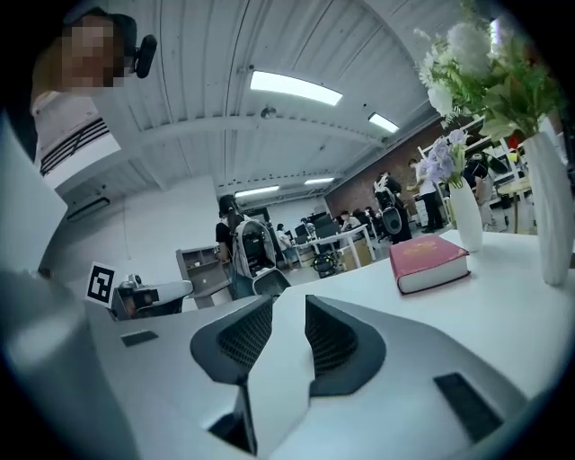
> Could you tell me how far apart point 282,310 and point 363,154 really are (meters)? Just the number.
5.11
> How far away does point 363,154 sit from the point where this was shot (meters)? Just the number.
3.85
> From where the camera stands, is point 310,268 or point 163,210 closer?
point 163,210
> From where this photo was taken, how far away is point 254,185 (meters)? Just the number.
3.65
